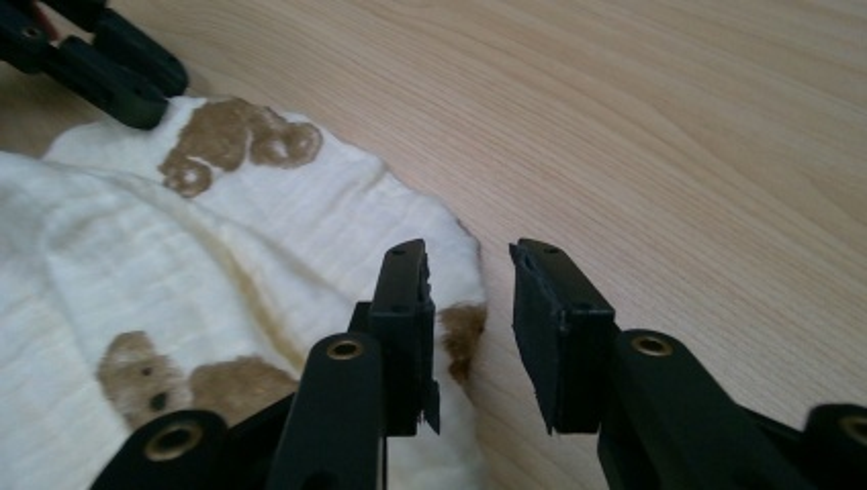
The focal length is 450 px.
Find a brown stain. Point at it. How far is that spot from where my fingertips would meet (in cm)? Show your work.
Where the fingertips would meet: pixel (467, 279), depth: about 11.2 cm
Brown stain: pixel (461, 317), depth: about 13.7 cm
Ahead = object depth - fingertip depth = 13.7 - 11.2 = 2.5 cm
Right of the fingertips: about 0.0 cm
Down from the fingertips: about 1.4 cm
Straight-line distance = sqrt(ahead^2 + right^2 + down^2) = sqrt(2.5^2 + 0.0^2 + 1.4^2) = 2.9 cm
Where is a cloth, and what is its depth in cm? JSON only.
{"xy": [203, 229], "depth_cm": 15.9}
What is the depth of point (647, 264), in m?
0.15
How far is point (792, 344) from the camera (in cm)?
13.2
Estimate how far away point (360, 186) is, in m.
0.17
